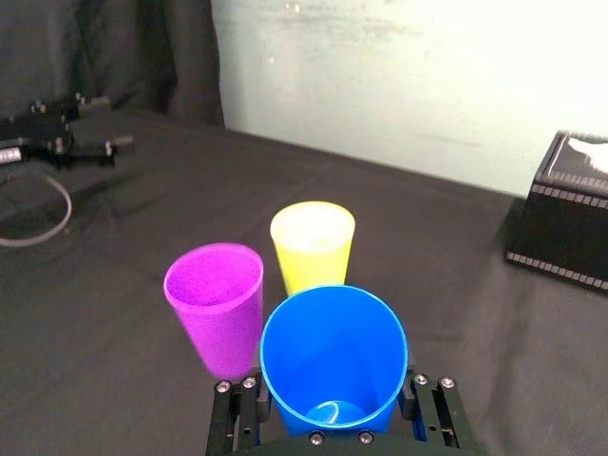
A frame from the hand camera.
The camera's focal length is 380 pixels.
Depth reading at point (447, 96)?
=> 705 mm
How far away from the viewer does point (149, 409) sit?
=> 254 mm
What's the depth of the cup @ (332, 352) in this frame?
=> 184 mm
